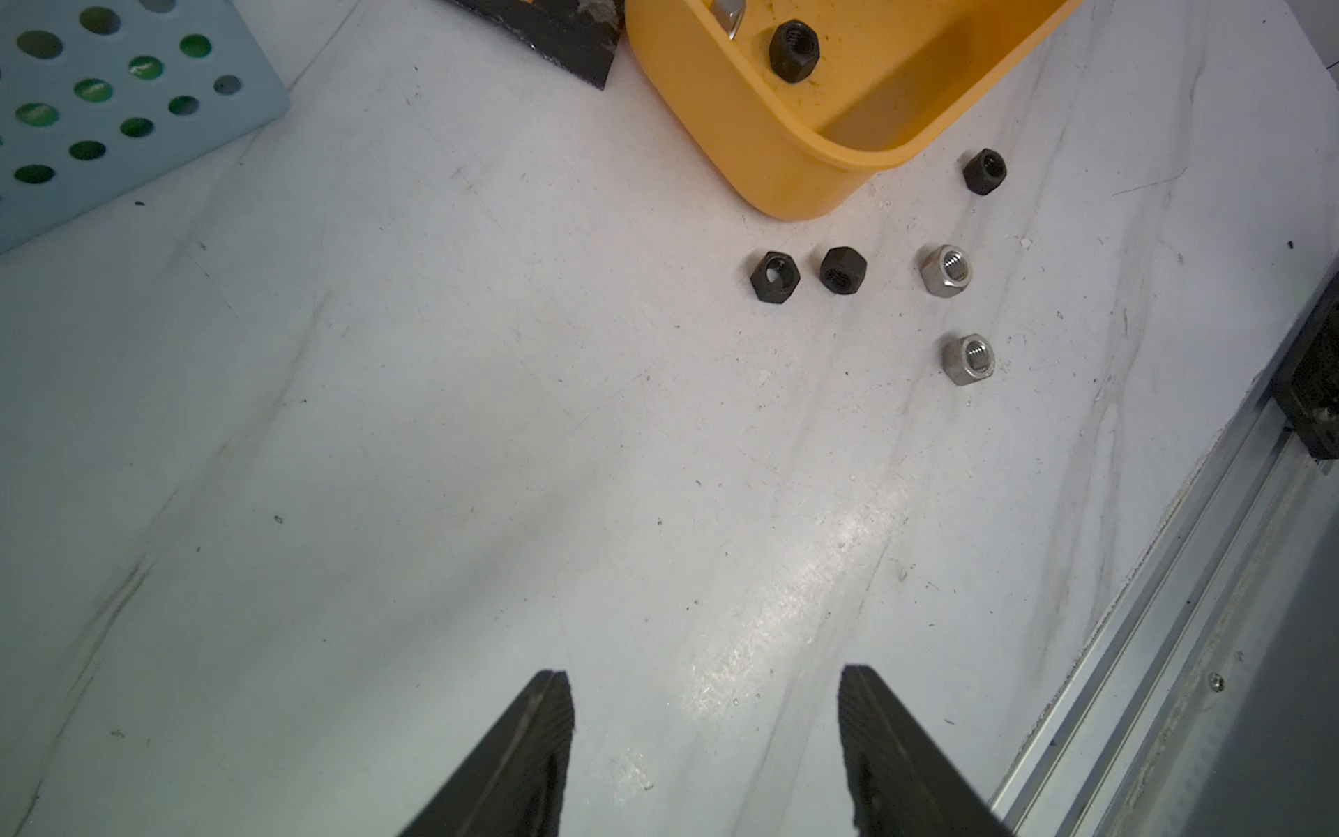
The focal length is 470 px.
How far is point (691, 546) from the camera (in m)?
0.209
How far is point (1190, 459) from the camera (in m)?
0.314
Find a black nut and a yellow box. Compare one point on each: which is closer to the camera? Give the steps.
Black nut: at (792, 50), depth: about 24.0 cm
Yellow box: at (913, 59), depth: about 28.1 cm
Depths: 24.0 < 28.1
Closer to the camera: black nut
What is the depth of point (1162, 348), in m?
0.320
